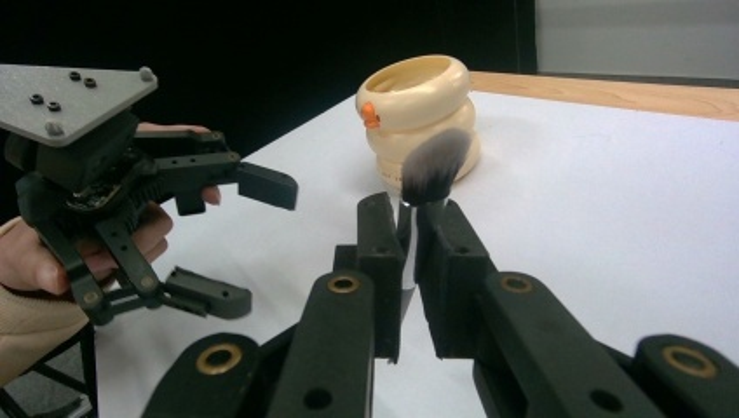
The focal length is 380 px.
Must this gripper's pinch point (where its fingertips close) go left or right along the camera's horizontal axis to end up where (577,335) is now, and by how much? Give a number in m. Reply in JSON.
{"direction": "right", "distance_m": 0.023}

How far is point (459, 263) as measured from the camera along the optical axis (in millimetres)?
75

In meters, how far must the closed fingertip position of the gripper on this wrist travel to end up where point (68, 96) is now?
0.156

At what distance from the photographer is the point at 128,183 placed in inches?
7.89

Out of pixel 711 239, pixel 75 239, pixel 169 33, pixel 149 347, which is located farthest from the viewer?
pixel 169 33

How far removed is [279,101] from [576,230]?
3.878 feet

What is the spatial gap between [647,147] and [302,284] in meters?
0.302

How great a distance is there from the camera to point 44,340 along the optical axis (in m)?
0.256

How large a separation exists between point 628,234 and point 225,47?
1176mm

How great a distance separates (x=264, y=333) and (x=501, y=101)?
0.361 metres

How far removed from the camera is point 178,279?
0.584ft

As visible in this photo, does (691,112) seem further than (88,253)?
Yes

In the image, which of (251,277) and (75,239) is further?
(251,277)

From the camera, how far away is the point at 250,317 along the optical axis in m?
0.296

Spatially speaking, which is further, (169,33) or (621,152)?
(169,33)

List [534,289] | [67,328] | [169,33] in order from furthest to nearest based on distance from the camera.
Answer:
[169,33] > [67,328] > [534,289]

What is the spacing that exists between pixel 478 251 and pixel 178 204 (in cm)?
22.8

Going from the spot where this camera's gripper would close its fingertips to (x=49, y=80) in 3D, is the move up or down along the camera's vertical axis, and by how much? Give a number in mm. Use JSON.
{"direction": "up", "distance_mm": 62}

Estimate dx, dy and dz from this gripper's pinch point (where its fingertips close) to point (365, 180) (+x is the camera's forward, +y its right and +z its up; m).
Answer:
(0.293, -0.013, 0.037)

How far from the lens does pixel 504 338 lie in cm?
6.2

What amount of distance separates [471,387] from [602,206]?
0.165m

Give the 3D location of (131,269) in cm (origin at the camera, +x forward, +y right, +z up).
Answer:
(17.8, -11.2, -2.9)

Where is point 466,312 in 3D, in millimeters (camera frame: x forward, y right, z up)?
(78, 20, -21)

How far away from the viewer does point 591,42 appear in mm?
1595

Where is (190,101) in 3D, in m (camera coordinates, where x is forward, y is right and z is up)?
(1.127, -0.532, 0.319)

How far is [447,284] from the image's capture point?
0.251 ft

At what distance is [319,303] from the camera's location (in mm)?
66
